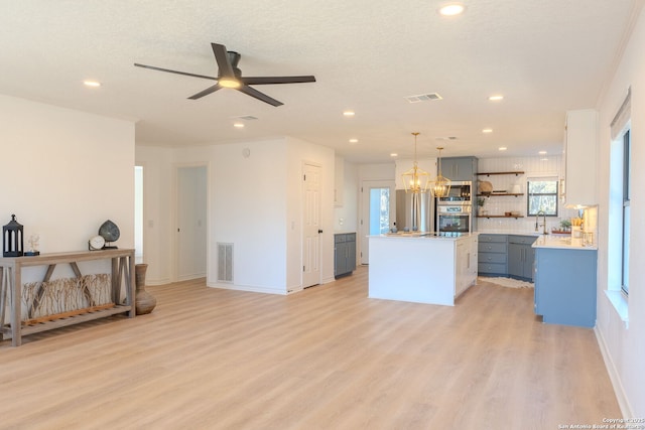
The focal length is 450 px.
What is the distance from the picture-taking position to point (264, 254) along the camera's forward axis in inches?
280

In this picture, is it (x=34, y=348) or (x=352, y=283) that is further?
(x=352, y=283)

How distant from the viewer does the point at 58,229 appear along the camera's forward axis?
4.90 metres

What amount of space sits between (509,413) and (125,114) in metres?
4.99

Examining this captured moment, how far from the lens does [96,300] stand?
5.19 m

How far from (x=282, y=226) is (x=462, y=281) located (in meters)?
2.82

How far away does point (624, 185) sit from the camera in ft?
11.7

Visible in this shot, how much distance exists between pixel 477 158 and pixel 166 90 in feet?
22.7

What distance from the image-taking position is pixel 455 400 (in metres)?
3.00

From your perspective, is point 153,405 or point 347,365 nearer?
point 153,405

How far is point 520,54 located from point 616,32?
61cm

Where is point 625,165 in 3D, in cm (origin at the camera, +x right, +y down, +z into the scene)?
(243, -40, 360)

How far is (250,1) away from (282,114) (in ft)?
9.34

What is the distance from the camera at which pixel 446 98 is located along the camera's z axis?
4.61 m

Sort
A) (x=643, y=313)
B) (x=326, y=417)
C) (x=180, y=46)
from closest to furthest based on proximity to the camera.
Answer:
1. (x=643, y=313)
2. (x=326, y=417)
3. (x=180, y=46)

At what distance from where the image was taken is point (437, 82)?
4.05 metres

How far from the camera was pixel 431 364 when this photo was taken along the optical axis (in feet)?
12.2

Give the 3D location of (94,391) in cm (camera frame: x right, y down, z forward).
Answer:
(-160, 123, 314)

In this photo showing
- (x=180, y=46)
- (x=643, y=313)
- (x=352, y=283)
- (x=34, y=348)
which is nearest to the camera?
(x=643, y=313)

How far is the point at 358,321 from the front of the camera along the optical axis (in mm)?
5152

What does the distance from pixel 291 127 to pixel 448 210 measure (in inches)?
176

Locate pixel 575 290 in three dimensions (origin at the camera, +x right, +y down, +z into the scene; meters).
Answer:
(2.82, 0.84, 5.00)
